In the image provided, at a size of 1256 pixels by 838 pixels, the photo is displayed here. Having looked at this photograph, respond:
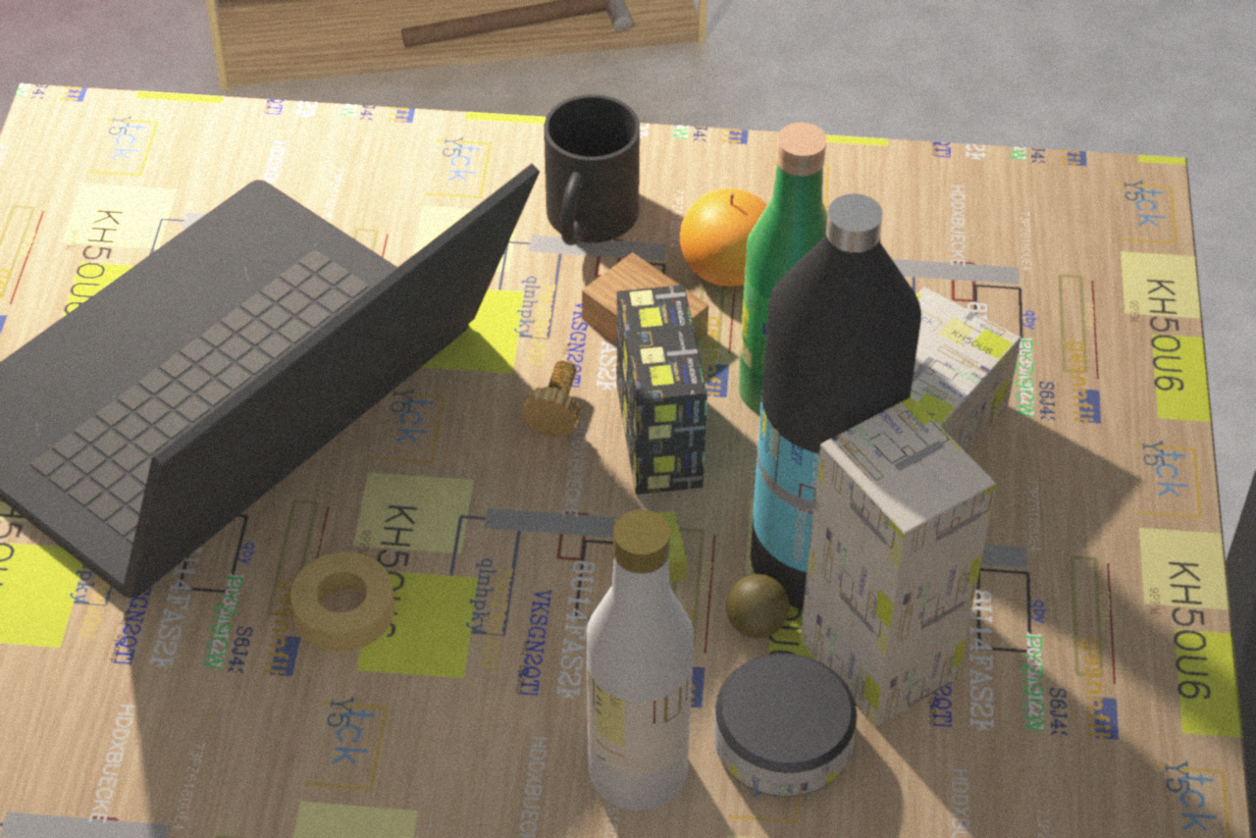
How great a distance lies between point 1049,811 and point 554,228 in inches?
22.68

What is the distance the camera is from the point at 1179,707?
1.460 meters

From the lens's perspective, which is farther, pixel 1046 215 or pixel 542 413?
pixel 1046 215

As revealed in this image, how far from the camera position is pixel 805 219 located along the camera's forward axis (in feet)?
4.875

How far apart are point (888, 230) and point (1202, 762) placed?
1.582 feet

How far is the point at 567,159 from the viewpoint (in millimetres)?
1664

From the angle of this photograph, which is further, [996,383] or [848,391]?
[996,383]

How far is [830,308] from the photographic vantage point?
4.330 ft

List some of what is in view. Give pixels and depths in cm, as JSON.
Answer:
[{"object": "mug", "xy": [592, 183], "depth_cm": 167.5}, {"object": "can", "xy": [784, 724], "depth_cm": 140.9}]

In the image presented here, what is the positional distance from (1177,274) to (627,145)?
406mm

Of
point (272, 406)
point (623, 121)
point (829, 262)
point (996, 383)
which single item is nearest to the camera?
point (829, 262)

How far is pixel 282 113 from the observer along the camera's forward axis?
71.25 inches

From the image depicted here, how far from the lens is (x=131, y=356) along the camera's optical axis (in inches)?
64.16

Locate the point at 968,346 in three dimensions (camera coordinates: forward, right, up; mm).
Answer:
(1562, 225, 48)

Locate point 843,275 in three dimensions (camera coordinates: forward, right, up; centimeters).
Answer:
(131.1, 11.9, 8.0)

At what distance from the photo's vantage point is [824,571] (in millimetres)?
1414

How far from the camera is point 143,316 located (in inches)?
65.13

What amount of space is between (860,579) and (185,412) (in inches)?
19.47
